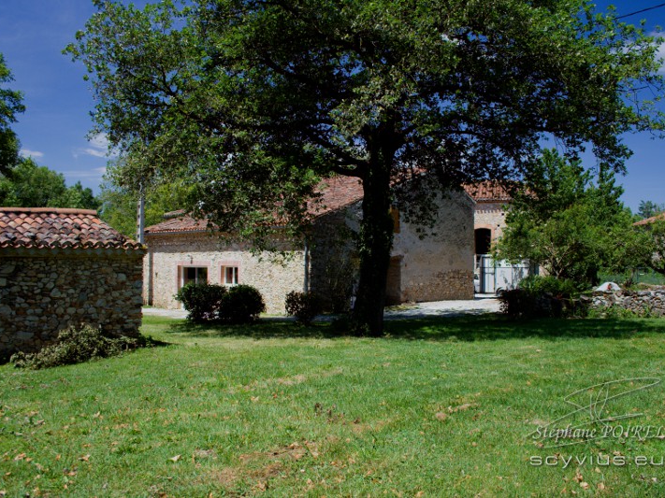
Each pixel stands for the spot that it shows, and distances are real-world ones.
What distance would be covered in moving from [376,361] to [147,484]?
511 centimetres

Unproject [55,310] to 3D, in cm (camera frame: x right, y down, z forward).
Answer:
(-525, 117, 956)

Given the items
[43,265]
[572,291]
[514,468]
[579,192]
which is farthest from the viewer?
[579,192]

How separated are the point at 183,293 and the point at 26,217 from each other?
6200 millimetres

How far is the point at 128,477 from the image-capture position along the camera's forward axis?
397 centimetres

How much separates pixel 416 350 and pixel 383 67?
594 centimetres

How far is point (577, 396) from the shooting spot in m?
5.70

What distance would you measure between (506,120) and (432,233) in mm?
9676

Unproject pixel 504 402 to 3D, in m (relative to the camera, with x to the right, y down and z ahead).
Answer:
(1.92, 1.71, 5.66)

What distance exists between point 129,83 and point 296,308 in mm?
7976

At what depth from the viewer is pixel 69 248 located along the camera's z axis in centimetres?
953

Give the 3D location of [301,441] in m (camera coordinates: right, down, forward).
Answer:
(-0.28, 1.78, 4.66)

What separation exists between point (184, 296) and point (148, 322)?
54.5 inches

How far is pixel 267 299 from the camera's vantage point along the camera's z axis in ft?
59.0

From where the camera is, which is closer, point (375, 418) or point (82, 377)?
point (375, 418)

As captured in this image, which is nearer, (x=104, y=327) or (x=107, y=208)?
(x=104, y=327)

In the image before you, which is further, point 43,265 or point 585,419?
point 43,265

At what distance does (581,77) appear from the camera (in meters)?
11.1

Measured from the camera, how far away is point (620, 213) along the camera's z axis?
25.7 m

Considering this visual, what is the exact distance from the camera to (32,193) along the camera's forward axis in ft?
167

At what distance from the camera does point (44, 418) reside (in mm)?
5474

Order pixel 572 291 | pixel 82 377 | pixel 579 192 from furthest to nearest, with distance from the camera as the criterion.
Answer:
pixel 579 192, pixel 572 291, pixel 82 377

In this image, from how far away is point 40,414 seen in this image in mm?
5610
